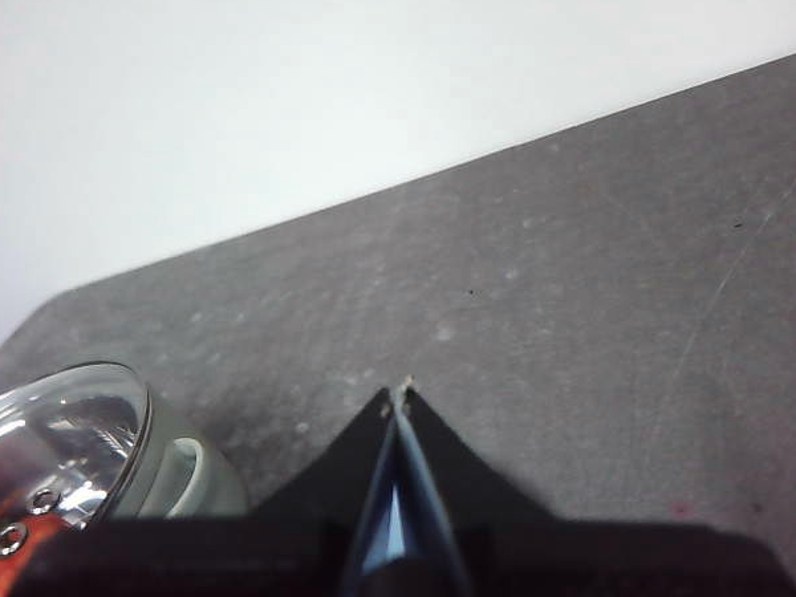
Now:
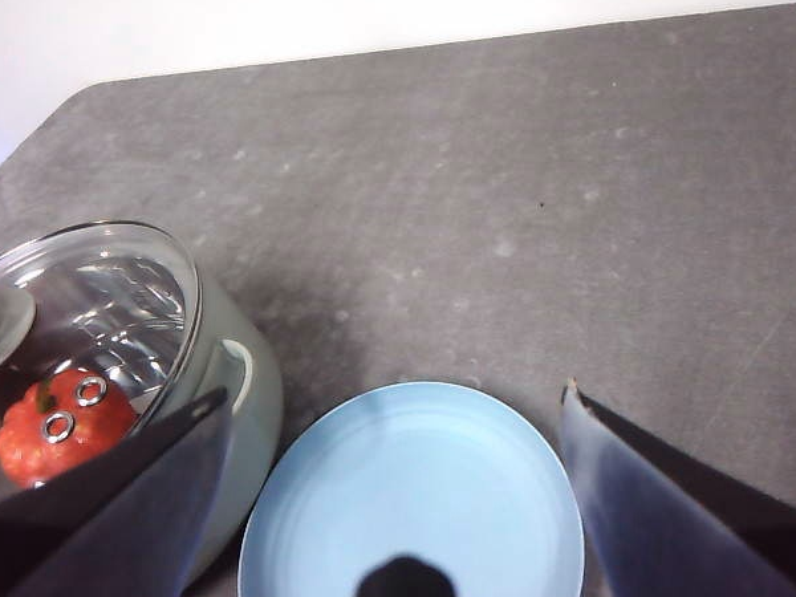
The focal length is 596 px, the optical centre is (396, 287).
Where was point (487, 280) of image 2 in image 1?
[433, 364]
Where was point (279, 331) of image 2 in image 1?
[243, 456]
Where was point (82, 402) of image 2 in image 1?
[34, 512]
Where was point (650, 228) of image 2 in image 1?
[567, 288]
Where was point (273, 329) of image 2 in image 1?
[238, 456]
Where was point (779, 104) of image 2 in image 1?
[651, 173]
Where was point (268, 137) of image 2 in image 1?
[222, 297]
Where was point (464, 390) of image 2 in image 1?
hidden
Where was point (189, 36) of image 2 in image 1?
[145, 232]
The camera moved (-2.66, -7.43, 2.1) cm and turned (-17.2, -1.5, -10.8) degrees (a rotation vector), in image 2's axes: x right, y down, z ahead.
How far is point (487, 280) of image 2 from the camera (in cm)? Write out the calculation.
Same point in image 1: (433, 364)
Lens distortion: small
Corrected for the turn = (433, 364) rotated by (17.2, 1.5, 10.8) degrees = (451, 192)
Disparity in y = 192 - 280 = -88 px
Pixels from centre = 192 - 287 = -95 px
Depth = (focal length × move down - pixels from centre × move ahead) / disparity = (596 × (-7.43) - (-95) × 2.1) / (-88) = (-4428.28 - (-199.5)) / (-88) = -4228.78 / (-88) = 48.1 cm
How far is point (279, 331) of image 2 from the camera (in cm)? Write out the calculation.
Same point in image 1: (243, 456)
Lens distortion: small
Corrected for the turn = (243, 456) rotated by (17.2, 1.5, 10.8) degrees = (253, 245)
Disparity in y = 245 - 331 = -86 px
Pixels from centre = 245 - 287 = -42 px
Depth = (focal length × move down - pixels from centre × move ahead) / disparity = (596 × (-7.43) - (-42) × 2.1) / (-86) = (-4428.28 - (-88.2)) / (-86) = -4340.08 / (-86) = 50.5 cm
